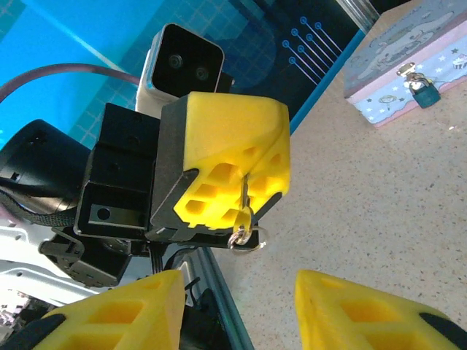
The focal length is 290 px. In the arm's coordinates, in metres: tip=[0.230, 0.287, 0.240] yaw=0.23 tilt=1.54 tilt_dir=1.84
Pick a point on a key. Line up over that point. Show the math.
Key: pixel (243, 205)
Going straight down, the gripper lands: below the image
Offset right in the image ≈ 0.006 m
Offset up in the image ≈ 0.036 m
Image right, in the arm's axes = (cos(yaw), sin(yaw)) = (cos(0.23), sin(0.23)) = (0.974, 0.228)
Image up, in the arm's axes = (-sin(yaw), cos(yaw)) = (-0.228, 0.974)
Move = offset right × image right + offset up × image up = 0.006 × (0.974, 0.228) + 0.036 × (-0.228, 0.974) = (-0.002, 0.036) m
Goal = tip + move = (0.230, 0.287) + (-0.002, 0.036) = (0.228, 0.323) m
Length of the move = √((-0.002)² + 0.036²) = 0.036 m
Lined up before moving (within 0.02 m)? 0.036 ≥ 0.02, so no
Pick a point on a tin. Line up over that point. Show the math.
Tin: pixel (394, 51)
Going straight down, the gripper lands: below the image
Offset right in the image ≈ 0.178 m
Offset up in the image ≈ 0.372 m
Image right, in the arm's axes = (cos(yaw), sin(yaw)) = (cos(0.23), sin(0.23)) = (0.974, 0.228)
Image up, in the arm's axes = (-sin(yaw), cos(yaw)) = (-0.228, 0.974)
Move = offset right × image right + offset up × image up = 0.178 × (0.974, 0.228) + 0.372 × (-0.228, 0.974) = (0.089, 0.403) m
Goal = tip + move = (0.230, 0.287) + (0.089, 0.403) = (0.319, 0.690) m
Length of the move = √(0.089² + 0.403²) = 0.413 m
Lined up before moving (within 0.02 m)? 0.413 ≥ 0.02, so no
